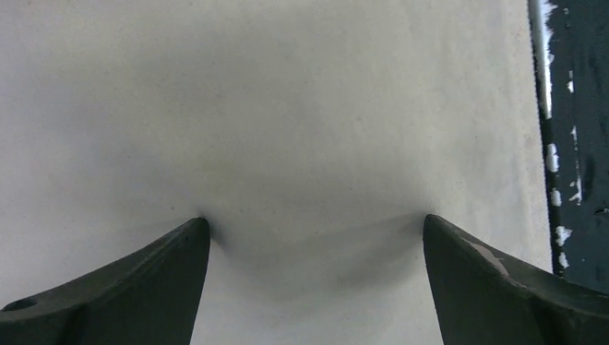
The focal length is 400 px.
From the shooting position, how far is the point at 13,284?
0.161m

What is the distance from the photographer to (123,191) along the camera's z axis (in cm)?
14.3

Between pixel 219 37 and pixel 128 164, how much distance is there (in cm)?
5.4

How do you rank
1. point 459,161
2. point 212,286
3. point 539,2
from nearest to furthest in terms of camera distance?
point 539,2 < point 459,161 < point 212,286

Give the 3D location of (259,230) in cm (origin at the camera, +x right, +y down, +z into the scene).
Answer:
(-1.6, 2.1, 14.8)

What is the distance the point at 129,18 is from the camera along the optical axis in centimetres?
12.1

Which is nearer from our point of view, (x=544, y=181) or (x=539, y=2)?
(x=539, y=2)

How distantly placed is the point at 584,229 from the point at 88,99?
0.597ft

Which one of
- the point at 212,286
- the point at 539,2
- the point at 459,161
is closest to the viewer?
the point at 539,2

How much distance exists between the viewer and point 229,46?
0.123 m

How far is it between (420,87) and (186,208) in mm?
91

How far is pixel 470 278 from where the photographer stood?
0.329 ft

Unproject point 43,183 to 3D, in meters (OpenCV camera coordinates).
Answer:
(-0.091, 0.004, 0.142)

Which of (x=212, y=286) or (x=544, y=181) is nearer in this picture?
(x=544, y=181)

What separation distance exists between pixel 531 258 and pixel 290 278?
0.095 metres

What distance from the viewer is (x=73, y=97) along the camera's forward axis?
0.131 meters

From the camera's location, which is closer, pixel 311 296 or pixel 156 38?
pixel 156 38

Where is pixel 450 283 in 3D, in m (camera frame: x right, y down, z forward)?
(0.043, 0.033, 0.115)

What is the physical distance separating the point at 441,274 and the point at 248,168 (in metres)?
0.073

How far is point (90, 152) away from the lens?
0.451ft

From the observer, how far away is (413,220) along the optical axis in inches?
5.72

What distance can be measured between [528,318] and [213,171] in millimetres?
103

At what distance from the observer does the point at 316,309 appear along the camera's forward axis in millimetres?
163
